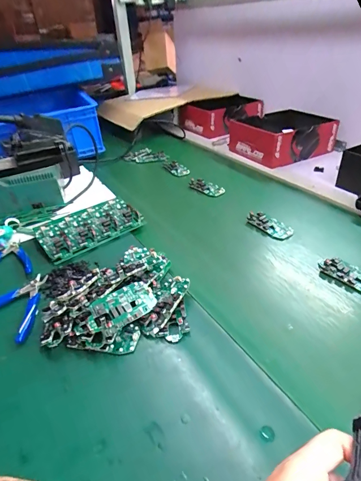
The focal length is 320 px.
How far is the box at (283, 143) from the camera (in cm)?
92.1
